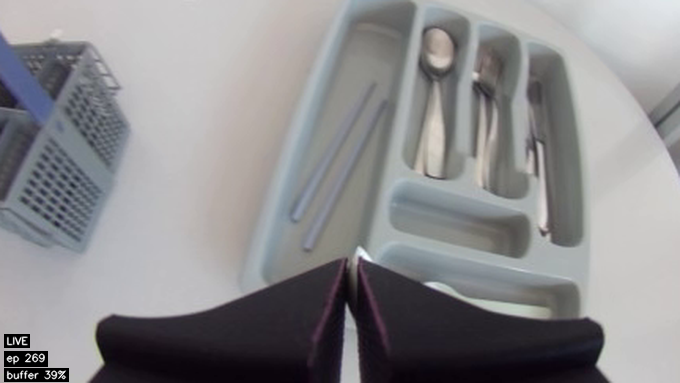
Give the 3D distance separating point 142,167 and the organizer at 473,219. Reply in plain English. My estimate is 311mm.
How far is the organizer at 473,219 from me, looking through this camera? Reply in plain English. It's about 296mm away.
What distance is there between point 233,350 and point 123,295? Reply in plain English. Around 287mm.
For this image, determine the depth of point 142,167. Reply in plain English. That's 310mm.
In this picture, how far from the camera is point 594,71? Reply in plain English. Depth: 449mm.
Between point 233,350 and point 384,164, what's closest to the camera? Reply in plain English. Going with point 233,350.
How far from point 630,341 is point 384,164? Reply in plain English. Just about 337mm.
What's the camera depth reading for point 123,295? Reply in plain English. I'd say 258mm.
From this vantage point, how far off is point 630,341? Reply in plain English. I'd estimate 269mm.
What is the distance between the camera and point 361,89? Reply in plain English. It's roughly 370mm from the lens.
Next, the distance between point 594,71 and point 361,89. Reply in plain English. Close to 405mm.
